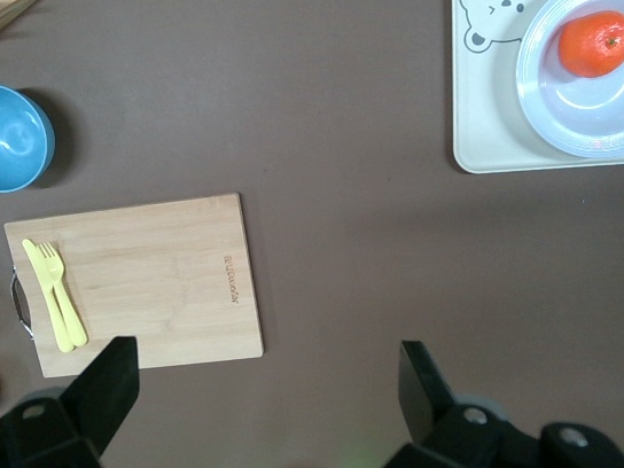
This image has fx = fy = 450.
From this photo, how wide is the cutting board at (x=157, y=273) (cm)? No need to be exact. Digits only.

32

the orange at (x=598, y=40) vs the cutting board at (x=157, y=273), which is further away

cutting board

